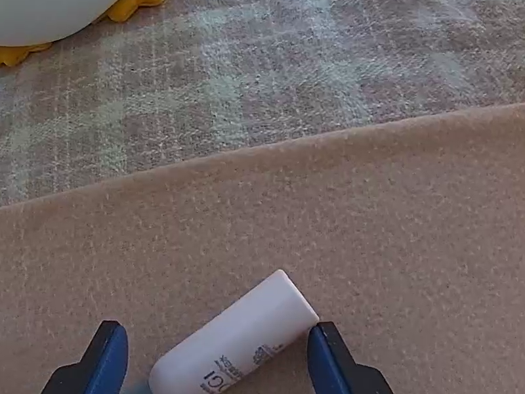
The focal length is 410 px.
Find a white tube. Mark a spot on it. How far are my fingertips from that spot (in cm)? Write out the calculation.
Where the fingertips would meet: pixel (219, 336), depth ≈ 12.9 cm
White tube: pixel (273, 315), depth ≈ 11.2 cm
Ahead = object depth − fingertip depth = 11.2 − 12.9 = -1.7 cm
Right of the fingertips ≈ 1.5 cm
Down from the fingertips ≈ -1.1 cm
Total distance = √(ahead² + right² + down²) = √((-1.7)² + 1.5² + (-1.1)²) = 2.5 cm
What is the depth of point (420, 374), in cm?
11.5
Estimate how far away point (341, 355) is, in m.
0.10
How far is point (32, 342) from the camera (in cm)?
14.6
